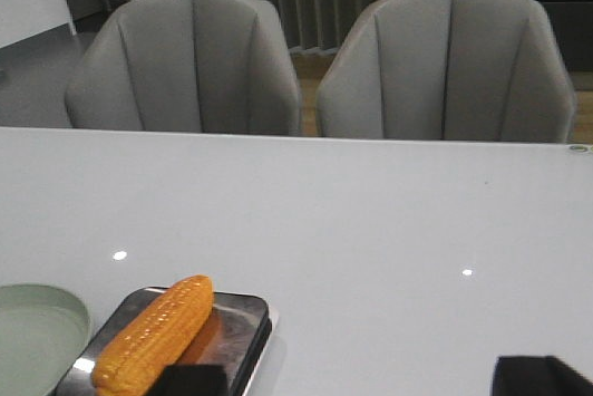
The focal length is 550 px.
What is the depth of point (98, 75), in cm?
111.9
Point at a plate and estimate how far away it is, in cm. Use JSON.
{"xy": [42, 324], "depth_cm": 53.0}
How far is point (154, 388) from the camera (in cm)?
9.9
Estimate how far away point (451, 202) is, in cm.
69.9
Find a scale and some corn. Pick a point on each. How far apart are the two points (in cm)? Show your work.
Scale: pixel (231, 340), depth: about 45.5 cm
Corn: pixel (154, 340), depth: about 40.7 cm
Gap in the image plane: about 4.7 cm
Depth gap = 45.5 - 40.7 = 4.8 cm
Straight-line distance = sqrt(gap in the image plane^2 + depth gap^2) = sqrt(4.7^2 + 4.8^2) = 6.7 cm
